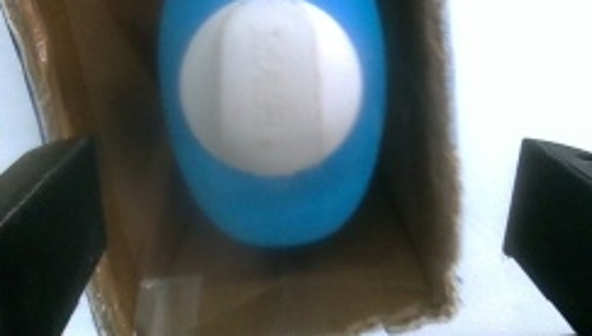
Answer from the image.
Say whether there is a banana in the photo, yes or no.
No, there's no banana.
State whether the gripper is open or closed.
The gripper is open, with its two black fingers wide apart.
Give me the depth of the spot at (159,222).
7.4 inches.
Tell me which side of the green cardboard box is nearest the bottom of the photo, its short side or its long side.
The box is brown, not green; its short side.
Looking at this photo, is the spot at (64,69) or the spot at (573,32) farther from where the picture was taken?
The spot at (573,32).
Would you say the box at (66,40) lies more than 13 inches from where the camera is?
No.
